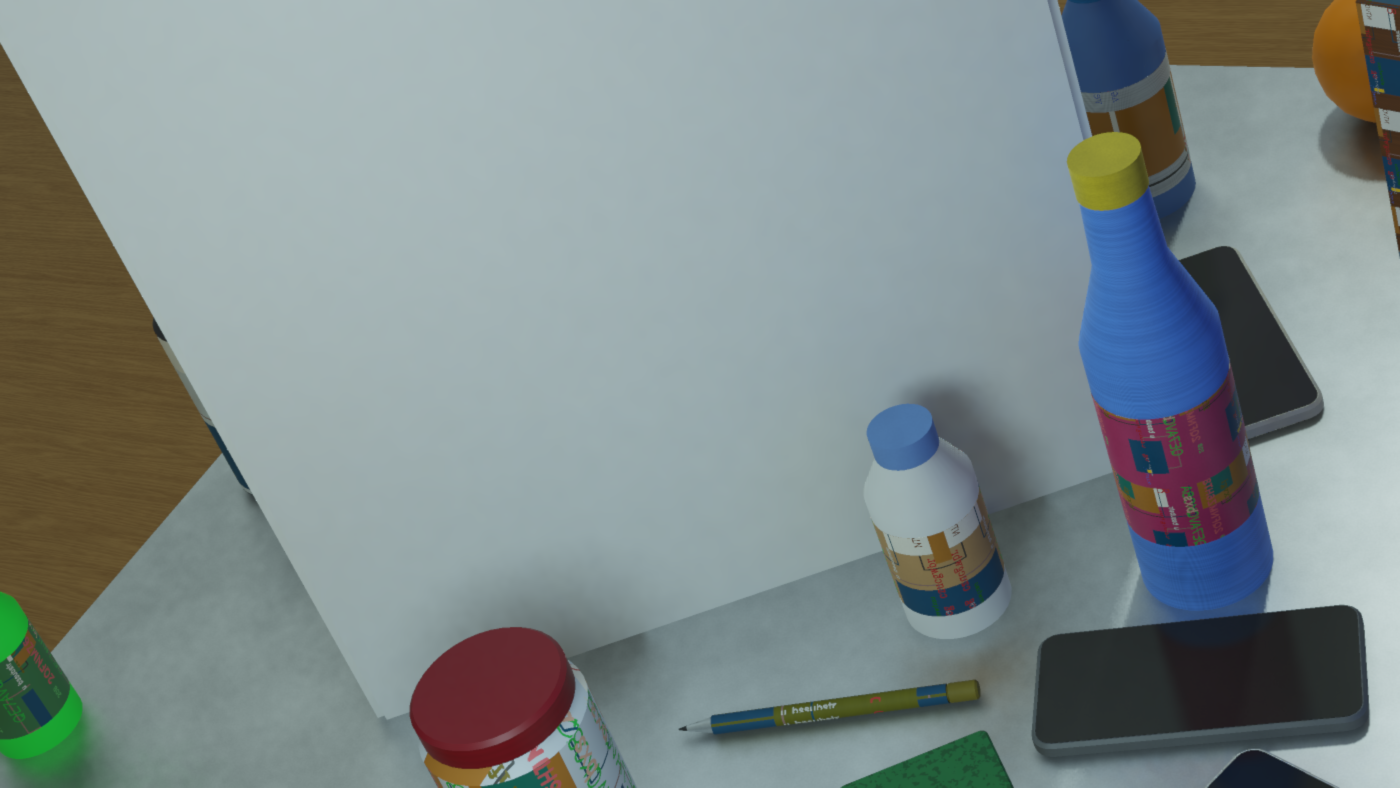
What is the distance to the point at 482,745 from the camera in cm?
100.3

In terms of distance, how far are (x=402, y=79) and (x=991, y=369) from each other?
0.31 m

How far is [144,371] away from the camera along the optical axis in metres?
3.06

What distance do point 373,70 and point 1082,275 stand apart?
0.34m

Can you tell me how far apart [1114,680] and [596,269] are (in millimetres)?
289

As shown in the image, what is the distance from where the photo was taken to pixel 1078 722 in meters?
1.07

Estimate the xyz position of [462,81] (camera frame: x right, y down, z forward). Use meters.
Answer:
(-0.098, -0.129, 1.030)

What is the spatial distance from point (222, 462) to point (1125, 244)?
63.1 cm

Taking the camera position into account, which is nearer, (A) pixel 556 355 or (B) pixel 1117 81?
(A) pixel 556 355

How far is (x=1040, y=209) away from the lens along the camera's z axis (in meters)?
1.11

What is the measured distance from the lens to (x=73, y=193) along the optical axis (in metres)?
3.48

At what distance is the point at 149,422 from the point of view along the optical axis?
297.3 cm

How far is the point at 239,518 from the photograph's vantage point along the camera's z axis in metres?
1.39

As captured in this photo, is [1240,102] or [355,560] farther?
[1240,102]

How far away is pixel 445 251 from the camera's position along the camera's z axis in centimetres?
107.6

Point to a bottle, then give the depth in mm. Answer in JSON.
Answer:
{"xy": [933, 526], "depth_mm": 1106}

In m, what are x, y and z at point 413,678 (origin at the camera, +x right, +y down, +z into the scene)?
(-0.139, 0.138, 1.213)

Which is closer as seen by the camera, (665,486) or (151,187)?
(151,187)
